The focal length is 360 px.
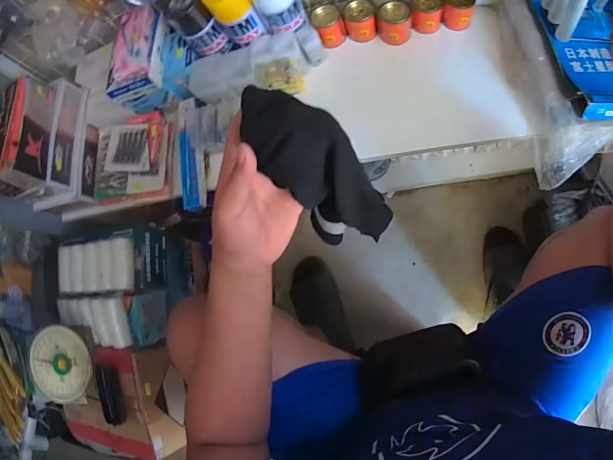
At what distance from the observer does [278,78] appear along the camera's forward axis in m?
0.556

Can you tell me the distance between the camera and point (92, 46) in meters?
0.565

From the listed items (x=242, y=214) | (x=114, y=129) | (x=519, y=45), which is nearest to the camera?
(x=242, y=214)

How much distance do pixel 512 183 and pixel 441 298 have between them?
13.35 inches

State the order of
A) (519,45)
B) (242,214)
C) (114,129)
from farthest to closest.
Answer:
1. (114,129)
2. (519,45)
3. (242,214)

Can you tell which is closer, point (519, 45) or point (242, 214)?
point (242, 214)

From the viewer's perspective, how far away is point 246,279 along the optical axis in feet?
1.108

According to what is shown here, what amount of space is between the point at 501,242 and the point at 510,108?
381mm

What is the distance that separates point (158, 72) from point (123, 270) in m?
0.344

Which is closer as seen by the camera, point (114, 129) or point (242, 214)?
point (242, 214)

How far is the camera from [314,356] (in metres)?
0.487

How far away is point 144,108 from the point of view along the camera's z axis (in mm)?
634

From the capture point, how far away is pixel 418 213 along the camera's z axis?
0.876 m

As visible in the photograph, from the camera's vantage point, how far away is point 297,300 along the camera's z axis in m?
0.883

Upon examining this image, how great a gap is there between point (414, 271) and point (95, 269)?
0.728 meters

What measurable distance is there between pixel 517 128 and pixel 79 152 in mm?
827

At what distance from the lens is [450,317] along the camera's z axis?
2.684ft

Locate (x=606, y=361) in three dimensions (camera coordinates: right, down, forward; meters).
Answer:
(0.377, 0.181, 0.322)

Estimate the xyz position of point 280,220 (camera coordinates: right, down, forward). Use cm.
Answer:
(-2.5, -0.9, 34.9)

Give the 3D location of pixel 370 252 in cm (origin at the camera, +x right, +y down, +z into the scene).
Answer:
(16.7, 6.1, 93.7)

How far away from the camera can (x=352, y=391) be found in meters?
0.458

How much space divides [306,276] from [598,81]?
2.574 feet
